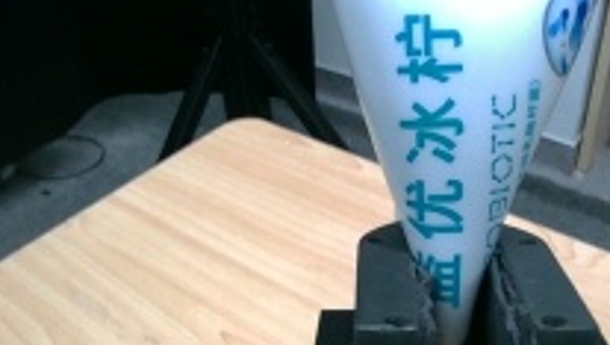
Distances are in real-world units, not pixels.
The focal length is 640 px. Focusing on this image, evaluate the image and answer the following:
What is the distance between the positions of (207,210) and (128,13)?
4.248 feet

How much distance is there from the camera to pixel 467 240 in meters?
0.084

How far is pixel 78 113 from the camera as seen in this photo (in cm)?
165.8

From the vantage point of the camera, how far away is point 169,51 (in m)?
1.761

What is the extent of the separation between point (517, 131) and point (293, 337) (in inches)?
11.64

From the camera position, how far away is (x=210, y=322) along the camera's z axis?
1.216ft

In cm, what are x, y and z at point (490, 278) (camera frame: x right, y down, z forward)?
(2.6, 1.5, 8.8)

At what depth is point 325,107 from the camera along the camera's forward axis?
1.811 metres

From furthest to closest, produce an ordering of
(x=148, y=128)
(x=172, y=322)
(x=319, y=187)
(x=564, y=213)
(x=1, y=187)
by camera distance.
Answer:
(x=148, y=128) → (x=1, y=187) → (x=564, y=213) → (x=319, y=187) → (x=172, y=322)

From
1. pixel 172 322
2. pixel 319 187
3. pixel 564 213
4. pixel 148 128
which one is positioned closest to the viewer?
pixel 172 322

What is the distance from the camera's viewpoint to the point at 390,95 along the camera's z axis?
0.077 m

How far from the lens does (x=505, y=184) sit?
0.080 meters

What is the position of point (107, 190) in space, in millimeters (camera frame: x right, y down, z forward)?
(-470, 47, 1629)

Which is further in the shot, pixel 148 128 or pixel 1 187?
pixel 148 128

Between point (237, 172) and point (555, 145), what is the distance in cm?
116.3

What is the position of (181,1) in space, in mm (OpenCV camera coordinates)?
(-304, -428, 1727)

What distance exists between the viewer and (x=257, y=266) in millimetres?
406

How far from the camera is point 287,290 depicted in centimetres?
38.5

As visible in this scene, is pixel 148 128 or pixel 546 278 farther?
pixel 148 128

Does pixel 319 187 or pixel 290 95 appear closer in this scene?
pixel 319 187

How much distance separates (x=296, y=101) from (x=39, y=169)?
0.687m

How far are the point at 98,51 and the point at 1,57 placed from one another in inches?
8.74

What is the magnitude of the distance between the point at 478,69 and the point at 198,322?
32.5cm
